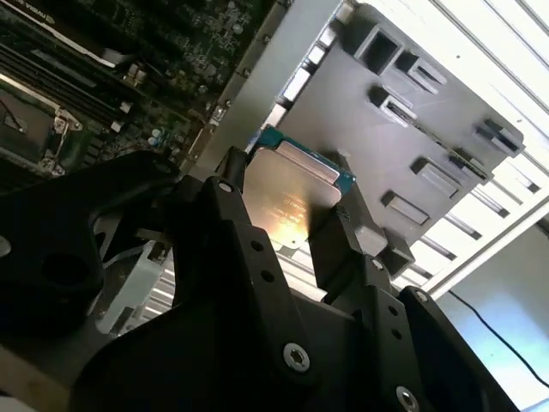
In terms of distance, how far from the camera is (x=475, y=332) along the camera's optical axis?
0.524 metres

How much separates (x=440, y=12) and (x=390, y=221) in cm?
21.1

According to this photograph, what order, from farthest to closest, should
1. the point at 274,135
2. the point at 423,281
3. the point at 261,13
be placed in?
the point at 423,281 → the point at 261,13 → the point at 274,135

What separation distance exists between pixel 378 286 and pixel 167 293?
40.3 cm

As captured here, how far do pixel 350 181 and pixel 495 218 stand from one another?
0.350m

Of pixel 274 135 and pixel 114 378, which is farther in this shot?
pixel 274 135

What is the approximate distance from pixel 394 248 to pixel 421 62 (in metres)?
0.188

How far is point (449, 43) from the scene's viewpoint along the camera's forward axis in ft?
1.000

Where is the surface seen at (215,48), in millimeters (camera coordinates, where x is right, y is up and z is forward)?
(-48, 129, 279)

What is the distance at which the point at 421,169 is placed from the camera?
1.131 feet

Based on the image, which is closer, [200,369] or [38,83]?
[200,369]

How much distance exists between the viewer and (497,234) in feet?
1.355

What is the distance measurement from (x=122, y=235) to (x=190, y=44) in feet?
0.758

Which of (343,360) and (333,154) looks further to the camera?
(333,154)

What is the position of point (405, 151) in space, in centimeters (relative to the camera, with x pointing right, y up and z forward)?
(13.5, 5.5, 34.8)

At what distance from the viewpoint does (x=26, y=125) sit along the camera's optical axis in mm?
308

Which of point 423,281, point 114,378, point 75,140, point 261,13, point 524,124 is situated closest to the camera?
point 114,378

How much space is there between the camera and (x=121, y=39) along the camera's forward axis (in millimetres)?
273

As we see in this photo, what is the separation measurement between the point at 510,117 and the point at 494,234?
0.148 meters

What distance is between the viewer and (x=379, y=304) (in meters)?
0.092

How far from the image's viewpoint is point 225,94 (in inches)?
7.58

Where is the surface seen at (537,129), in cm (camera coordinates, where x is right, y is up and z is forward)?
(27.2, 7.9, 34.6)

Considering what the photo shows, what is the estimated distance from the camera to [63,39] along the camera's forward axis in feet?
0.692
